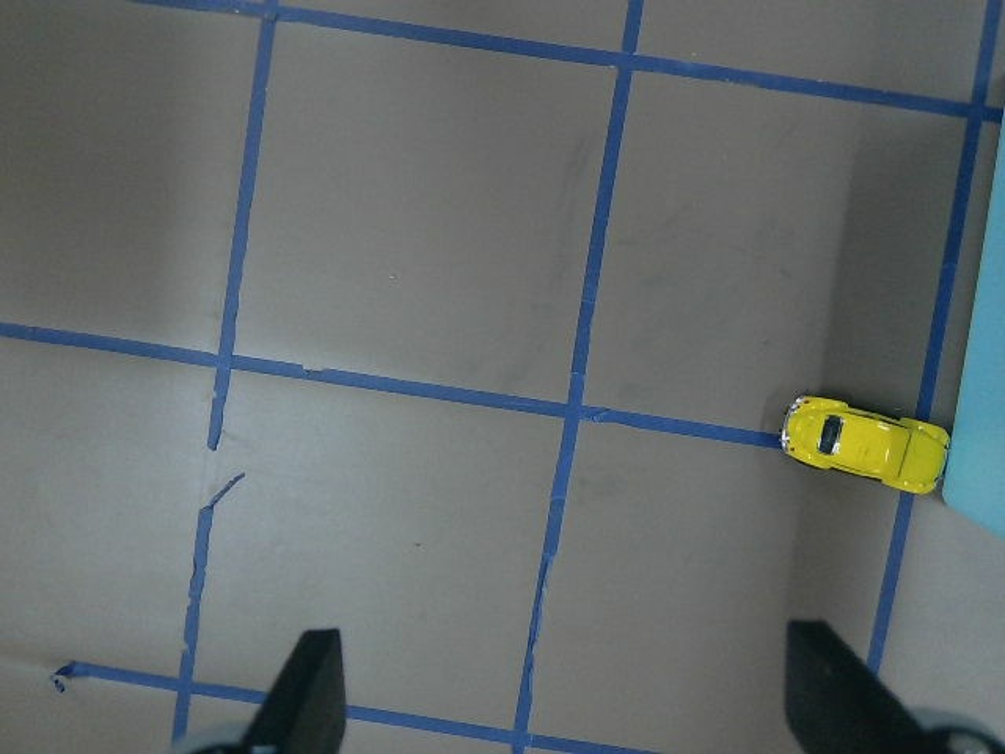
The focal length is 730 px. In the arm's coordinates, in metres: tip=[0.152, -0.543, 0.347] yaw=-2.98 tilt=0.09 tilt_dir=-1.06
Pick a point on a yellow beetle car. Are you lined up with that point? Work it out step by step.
Yellow beetle car: at (825, 432)
Going straight down, the gripper lands at: (540, 454)
Gap right in the image ≈ 0.186 m
Gap up in the image ≈ 0.015 m
Image right, in the arm's axes = (cos(yaw), sin(yaw)) = (cos(-2.98), sin(-2.98)) = (-0.987, -0.161)
Image up, in the arm's axes = (-sin(yaw), cos(yaw)) = (0.161, -0.987)
Move = gap right × image right + gap up × image up = 0.186 × (-0.987, -0.161) + 0.015 × (0.161, -0.987) = (-0.181, -0.045) m
New position = tip + move = (0.152, -0.543) + (-0.181, -0.045) = (-0.029, -0.588) m
Length of the move = √((-0.181)² + (-0.045)²) = 0.187 m
Lined up (within 0.02 m)? 0.187 ≥ 0.02, so no
